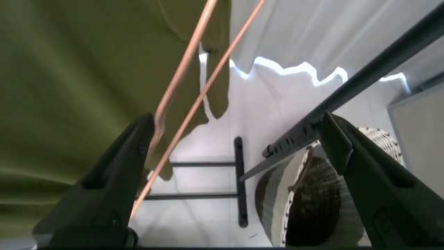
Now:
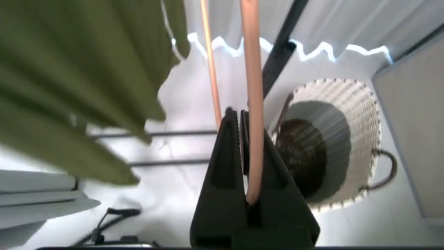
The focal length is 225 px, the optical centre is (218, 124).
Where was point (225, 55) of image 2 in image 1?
[235, 77]
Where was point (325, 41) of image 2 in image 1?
[340, 66]
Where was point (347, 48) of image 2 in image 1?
hidden
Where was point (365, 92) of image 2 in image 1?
[389, 140]
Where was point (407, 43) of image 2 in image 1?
[427, 72]
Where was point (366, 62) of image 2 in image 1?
[382, 88]
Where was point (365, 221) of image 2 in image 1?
out of view
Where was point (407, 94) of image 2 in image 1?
[427, 129]
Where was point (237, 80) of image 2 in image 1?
[247, 107]
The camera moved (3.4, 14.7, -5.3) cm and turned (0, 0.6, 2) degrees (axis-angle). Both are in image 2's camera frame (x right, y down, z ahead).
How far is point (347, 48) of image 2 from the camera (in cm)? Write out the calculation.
Same point in image 1: hidden, so can't triangulate
Estimated depth ~ 138.2 cm
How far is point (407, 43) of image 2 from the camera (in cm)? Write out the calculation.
Same point in image 1: (427, 72)
Lens distortion: too large to triangulate
Estimated depth ~ 128.3 cm
